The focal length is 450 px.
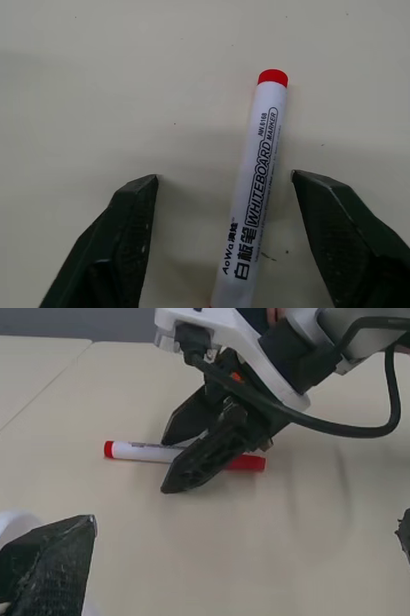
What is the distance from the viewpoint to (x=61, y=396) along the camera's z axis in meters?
0.47

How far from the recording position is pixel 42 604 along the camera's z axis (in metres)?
0.07

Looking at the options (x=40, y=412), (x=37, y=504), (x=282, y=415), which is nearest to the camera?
(x=282, y=415)

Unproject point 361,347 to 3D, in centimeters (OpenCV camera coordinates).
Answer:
(9.4, -6.9, 27.4)

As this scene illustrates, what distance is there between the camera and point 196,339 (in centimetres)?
25.6

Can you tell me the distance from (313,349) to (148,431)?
0.17 metres

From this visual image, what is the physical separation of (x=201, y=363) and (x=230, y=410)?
1.69 inches

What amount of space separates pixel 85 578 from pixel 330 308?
228 millimetres

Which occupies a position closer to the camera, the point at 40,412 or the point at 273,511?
the point at 273,511

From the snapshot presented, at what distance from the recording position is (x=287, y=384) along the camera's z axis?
0.917 feet

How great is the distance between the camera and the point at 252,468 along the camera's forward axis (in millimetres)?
344

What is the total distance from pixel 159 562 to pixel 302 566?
0.280 ft

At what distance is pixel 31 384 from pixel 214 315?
0.31 metres

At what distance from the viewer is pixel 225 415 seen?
296 mm

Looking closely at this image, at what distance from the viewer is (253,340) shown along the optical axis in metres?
0.27

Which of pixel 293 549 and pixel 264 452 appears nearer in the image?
pixel 293 549

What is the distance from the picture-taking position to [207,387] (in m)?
0.32

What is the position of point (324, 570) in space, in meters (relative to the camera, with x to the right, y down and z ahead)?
(0.070, 0.064, 0.261)

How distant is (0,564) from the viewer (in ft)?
0.24

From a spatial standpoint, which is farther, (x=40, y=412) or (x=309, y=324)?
(x=40, y=412)

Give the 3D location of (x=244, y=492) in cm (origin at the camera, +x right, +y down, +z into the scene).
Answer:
(2.8, 2.2, 32.2)

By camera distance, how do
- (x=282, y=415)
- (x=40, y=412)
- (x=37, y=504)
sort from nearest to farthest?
(x=282, y=415)
(x=37, y=504)
(x=40, y=412)
